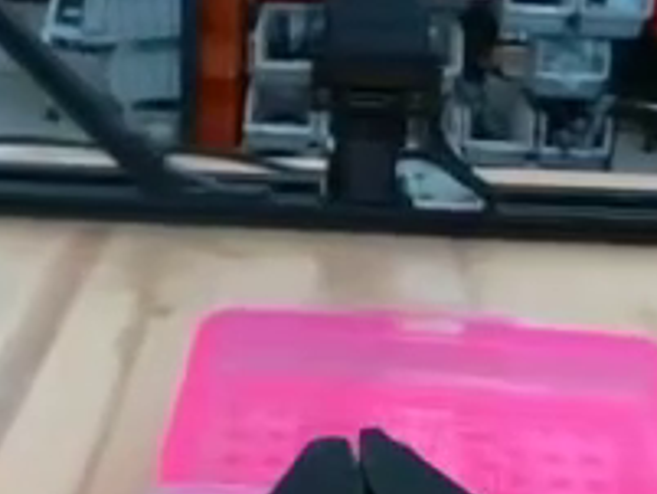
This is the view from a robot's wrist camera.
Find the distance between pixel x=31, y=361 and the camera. The depth is 21.0 in.
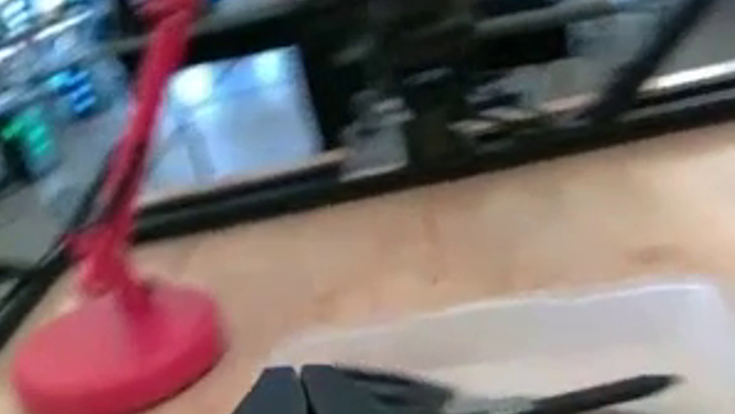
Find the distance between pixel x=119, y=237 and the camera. The depth is 20.3 in.
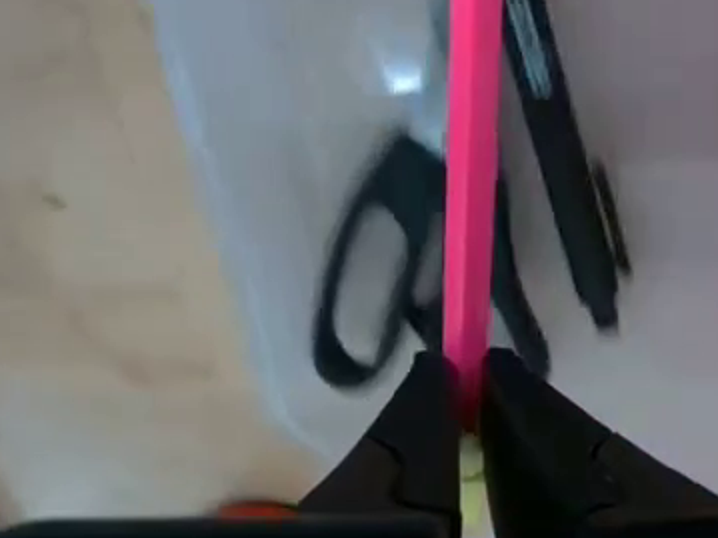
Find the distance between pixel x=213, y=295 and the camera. The depth is 9.3 in.
